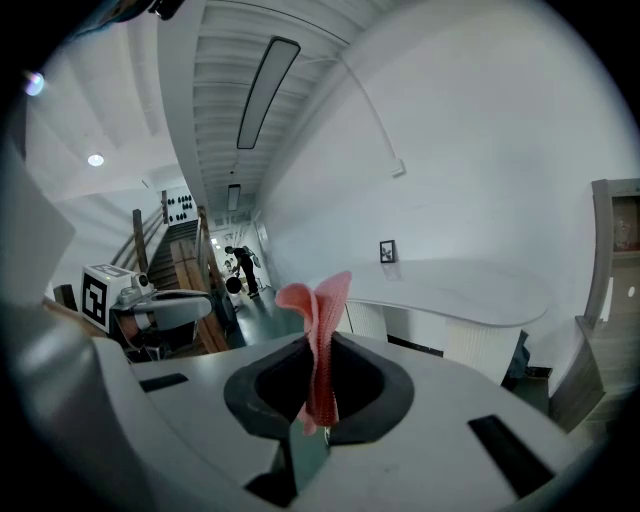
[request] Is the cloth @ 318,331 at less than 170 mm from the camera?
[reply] Yes
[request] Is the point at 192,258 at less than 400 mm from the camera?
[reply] No
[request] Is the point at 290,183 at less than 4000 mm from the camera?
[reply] Yes
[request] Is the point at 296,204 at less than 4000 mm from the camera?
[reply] Yes
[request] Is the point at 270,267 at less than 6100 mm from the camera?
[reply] Yes
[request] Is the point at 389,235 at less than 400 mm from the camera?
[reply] No
